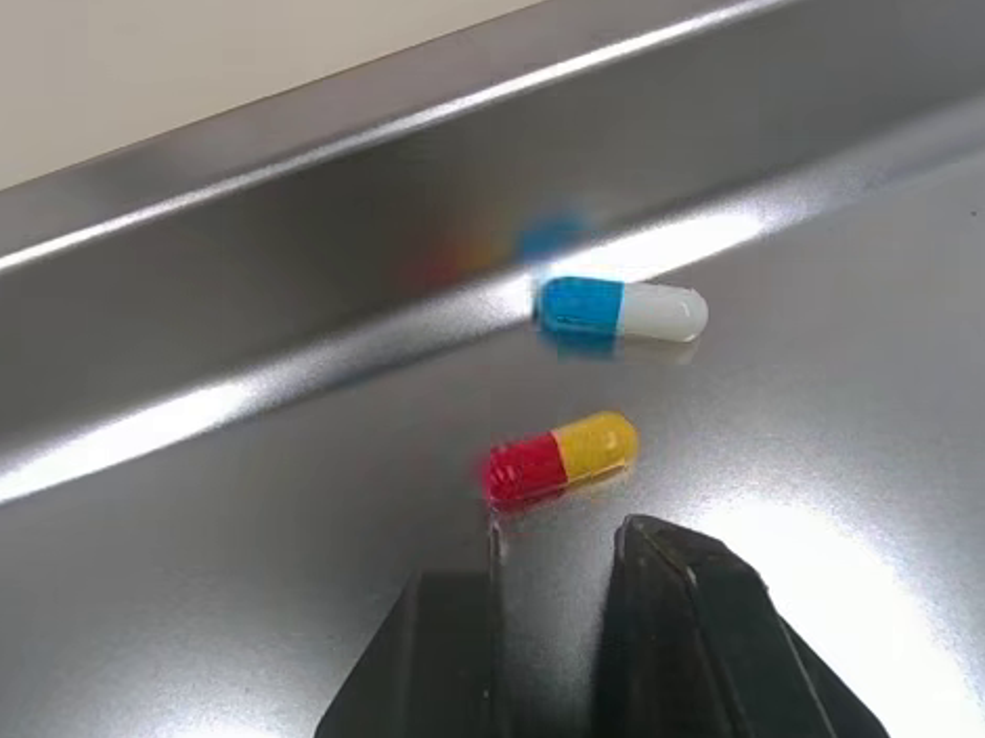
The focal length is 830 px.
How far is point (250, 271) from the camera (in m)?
0.103
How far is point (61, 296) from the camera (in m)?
0.097
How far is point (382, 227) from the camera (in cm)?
10.5
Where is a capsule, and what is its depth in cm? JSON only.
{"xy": [596, 445], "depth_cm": 10.6}
